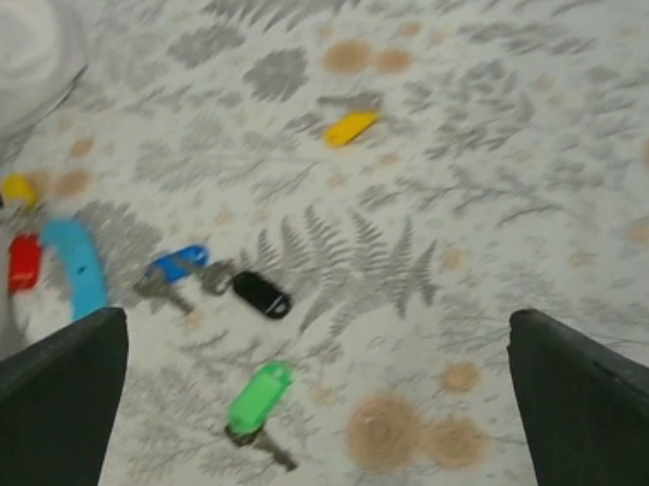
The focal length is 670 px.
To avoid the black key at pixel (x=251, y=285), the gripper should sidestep right.
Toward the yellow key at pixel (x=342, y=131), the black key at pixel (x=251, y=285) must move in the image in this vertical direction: up.
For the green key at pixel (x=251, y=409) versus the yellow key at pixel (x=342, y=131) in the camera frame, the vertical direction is down.
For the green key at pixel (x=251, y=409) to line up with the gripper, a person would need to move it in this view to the right.
